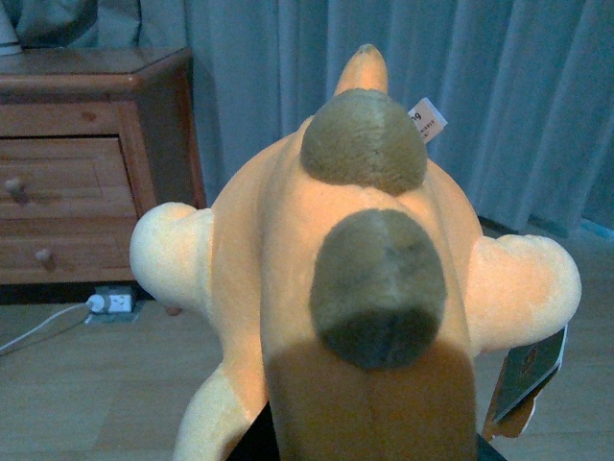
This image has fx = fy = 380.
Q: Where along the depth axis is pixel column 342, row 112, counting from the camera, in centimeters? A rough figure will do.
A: 7 cm
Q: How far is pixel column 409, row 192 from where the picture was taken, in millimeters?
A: 70 mm
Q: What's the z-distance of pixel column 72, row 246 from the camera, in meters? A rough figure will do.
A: 0.75 m
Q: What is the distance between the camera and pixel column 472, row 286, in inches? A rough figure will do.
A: 5 in
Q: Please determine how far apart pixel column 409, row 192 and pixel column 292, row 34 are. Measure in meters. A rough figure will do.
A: 0.87 m
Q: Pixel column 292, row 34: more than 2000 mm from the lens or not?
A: no
